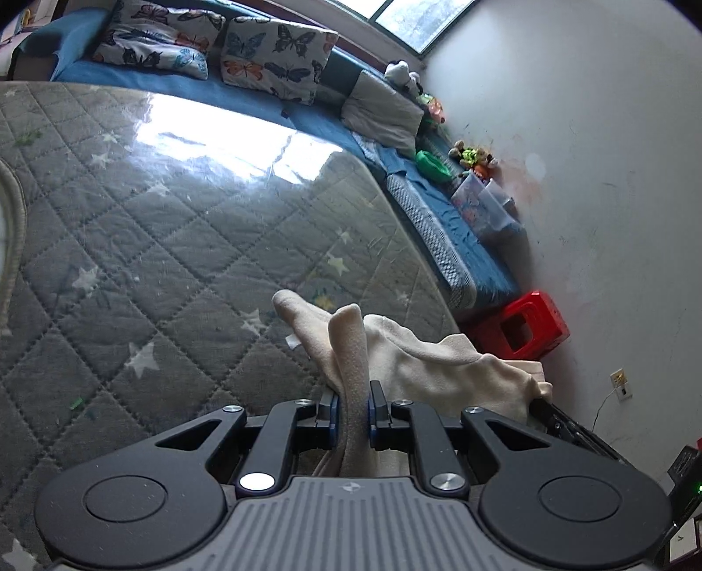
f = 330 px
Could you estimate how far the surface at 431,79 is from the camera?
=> 2.42 m
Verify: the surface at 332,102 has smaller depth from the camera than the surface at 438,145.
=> yes
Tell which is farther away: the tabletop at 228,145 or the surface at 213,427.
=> the tabletop at 228,145
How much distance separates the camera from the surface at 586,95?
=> 1.41 m
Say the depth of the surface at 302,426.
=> 0.10 m
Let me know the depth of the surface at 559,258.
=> 1.71 m
